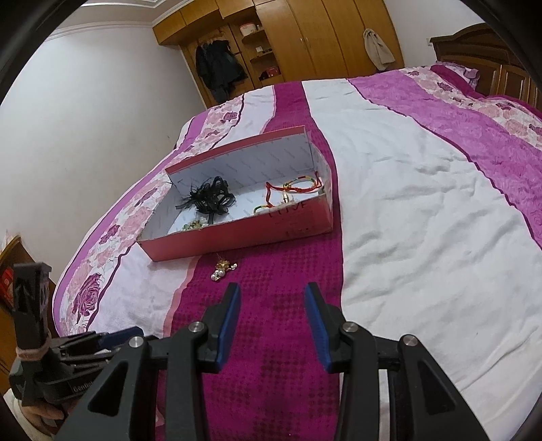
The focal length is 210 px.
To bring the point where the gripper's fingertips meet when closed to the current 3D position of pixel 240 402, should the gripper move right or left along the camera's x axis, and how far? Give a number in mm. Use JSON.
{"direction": "left", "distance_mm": 25}

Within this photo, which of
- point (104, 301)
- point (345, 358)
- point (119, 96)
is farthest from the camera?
point (119, 96)

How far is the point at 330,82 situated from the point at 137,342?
1349mm

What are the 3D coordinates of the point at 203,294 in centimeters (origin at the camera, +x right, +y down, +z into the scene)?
(-7.3, 6.4, 21.1)

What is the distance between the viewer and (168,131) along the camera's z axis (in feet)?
6.821

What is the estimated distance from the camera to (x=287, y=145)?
12.18 inches

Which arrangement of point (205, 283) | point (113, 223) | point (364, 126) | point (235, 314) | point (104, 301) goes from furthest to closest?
point (113, 223)
point (364, 126)
point (104, 301)
point (205, 283)
point (235, 314)

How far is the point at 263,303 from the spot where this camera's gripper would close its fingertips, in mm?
60

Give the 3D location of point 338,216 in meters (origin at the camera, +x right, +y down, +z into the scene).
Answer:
(0.080, -0.023, 0.235)

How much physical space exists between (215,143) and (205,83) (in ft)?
9.028

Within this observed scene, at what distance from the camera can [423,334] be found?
0.110m

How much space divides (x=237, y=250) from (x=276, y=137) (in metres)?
0.187

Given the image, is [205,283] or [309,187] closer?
[205,283]

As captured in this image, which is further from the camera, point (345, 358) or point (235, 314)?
point (235, 314)

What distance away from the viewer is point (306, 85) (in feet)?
3.224

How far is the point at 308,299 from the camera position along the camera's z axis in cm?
10.7

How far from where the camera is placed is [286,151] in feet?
1.046

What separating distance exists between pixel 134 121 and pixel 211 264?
88.94 inches

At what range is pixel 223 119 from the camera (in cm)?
104.4

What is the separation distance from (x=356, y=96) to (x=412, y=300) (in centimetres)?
101.6

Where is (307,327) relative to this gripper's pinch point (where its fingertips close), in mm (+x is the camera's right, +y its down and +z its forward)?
(28, 36, 23)

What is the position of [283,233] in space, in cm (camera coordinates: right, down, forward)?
(1.3, -0.2, 22.8)

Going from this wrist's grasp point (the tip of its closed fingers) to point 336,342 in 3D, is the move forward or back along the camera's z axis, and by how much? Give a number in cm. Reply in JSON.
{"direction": "back", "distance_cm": 5.9}

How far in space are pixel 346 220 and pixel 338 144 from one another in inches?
9.64

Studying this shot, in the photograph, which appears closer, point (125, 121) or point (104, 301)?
point (104, 301)

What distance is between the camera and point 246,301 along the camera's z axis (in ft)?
0.623

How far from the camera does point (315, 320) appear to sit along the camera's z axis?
0.088 m
